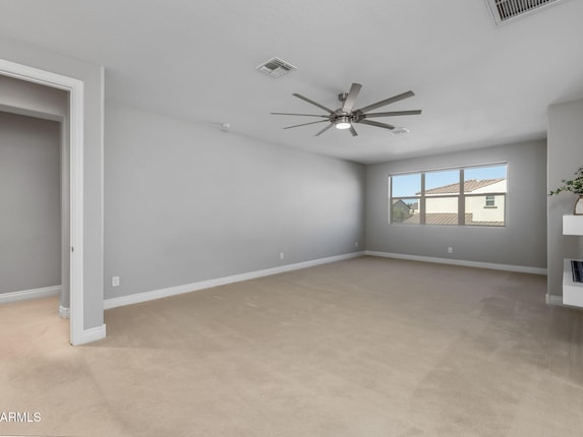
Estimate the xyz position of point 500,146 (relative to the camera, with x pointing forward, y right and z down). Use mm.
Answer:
(6030, 4411, -1516)

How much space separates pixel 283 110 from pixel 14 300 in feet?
14.5

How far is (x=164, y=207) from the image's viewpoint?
4.17 metres

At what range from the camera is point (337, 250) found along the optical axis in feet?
24.1

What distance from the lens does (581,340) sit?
267 centimetres

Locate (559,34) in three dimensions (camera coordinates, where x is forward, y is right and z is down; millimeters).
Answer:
(2262, 2125, -1466)

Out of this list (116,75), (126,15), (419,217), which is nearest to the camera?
(126,15)

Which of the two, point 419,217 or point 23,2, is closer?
point 23,2

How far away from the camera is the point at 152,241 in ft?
13.3

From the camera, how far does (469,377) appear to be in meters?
2.07

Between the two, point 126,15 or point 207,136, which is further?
point 207,136

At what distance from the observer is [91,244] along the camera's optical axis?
8.83 ft

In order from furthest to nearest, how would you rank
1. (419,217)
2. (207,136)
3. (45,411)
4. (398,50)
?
1. (419,217)
2. (207,136)
3. (398,50)
4. (45,411)

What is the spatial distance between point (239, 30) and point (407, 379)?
290 cm

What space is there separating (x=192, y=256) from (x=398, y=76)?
3683 millimetres

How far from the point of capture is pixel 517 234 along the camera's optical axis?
19.3ft

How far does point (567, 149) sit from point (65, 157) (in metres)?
6.10

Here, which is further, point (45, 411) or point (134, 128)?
point (134, 128)

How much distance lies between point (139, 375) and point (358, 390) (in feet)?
5.15

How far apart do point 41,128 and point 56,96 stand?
1164 millimetres

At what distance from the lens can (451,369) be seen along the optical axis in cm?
217

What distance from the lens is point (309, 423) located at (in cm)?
162

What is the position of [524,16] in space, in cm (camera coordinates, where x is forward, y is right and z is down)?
(205, 168, -145)
